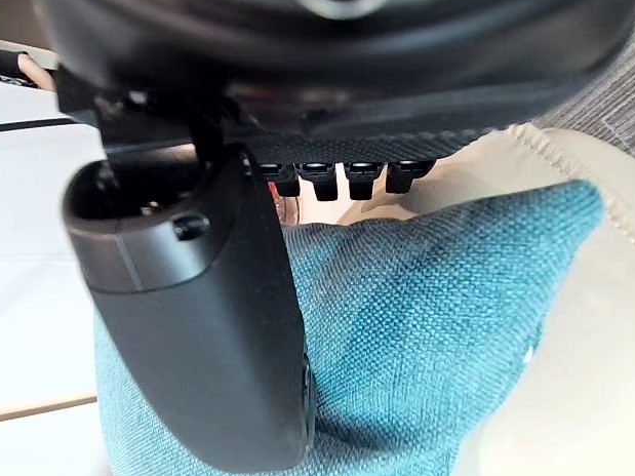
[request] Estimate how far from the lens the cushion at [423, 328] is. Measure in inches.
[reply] About 3.7 inches.
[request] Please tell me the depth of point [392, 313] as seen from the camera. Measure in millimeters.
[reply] Maybe 95 millimeters.
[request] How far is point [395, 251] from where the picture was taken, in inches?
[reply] 3.9 inches from the camera.
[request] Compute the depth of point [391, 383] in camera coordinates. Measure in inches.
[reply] Point [391, 383] sits about 3.7 inches away.
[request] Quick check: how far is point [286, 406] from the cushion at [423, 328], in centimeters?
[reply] roughly 4.6 centimeters
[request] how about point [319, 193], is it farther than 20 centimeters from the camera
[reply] nope
